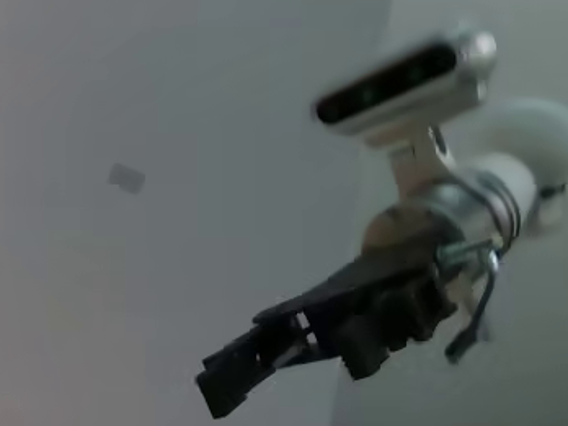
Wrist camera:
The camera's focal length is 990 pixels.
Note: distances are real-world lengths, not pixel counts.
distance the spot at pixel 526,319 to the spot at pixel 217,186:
222.7cm
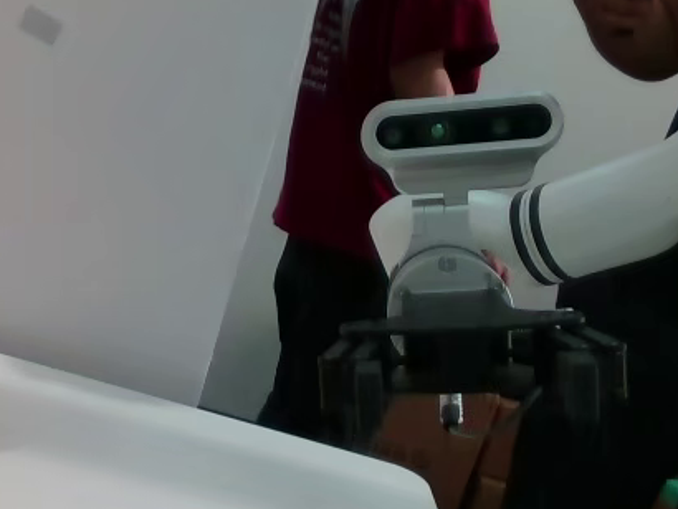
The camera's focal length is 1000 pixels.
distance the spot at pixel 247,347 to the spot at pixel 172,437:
226.8cm
